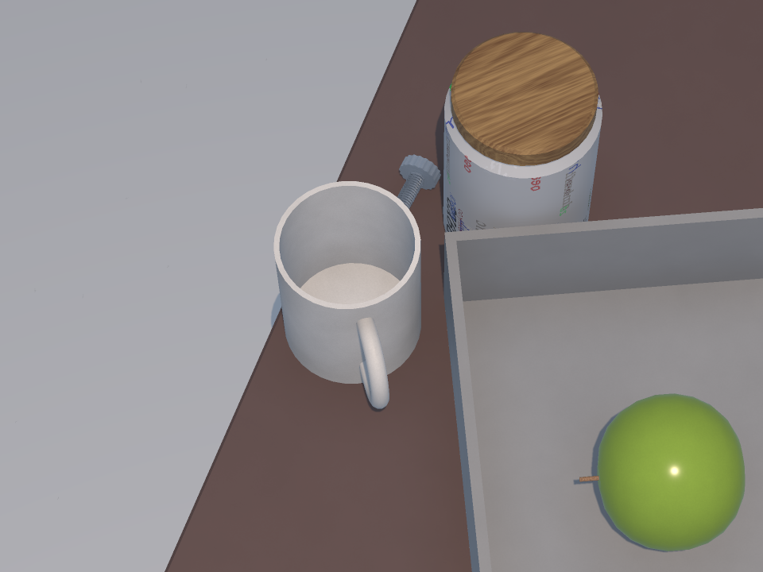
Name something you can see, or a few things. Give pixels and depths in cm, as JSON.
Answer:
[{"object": "jar", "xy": [520, 135], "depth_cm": 107.4}]

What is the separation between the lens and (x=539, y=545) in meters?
1.111

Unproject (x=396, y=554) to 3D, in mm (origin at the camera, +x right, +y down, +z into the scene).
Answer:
(8, 146, 1113)

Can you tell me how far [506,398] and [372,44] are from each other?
3.048ft

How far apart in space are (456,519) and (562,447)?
0.236ft

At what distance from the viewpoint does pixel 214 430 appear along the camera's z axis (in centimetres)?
183.4

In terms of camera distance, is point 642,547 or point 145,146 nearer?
point 642,547

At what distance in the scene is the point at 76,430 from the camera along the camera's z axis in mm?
1837

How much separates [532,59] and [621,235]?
0.111m

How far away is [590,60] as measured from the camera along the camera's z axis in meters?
1.263

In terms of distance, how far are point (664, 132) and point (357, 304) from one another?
261mm

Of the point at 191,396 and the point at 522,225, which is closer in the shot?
the point at 522,225

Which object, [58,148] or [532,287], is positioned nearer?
[532,287]

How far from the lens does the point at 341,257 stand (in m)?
1.187

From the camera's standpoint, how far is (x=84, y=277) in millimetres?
1910

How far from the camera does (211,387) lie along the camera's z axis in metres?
1.854

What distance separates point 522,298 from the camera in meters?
1.182

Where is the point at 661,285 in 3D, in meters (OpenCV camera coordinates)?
(0.162, 0.000, 1.183)
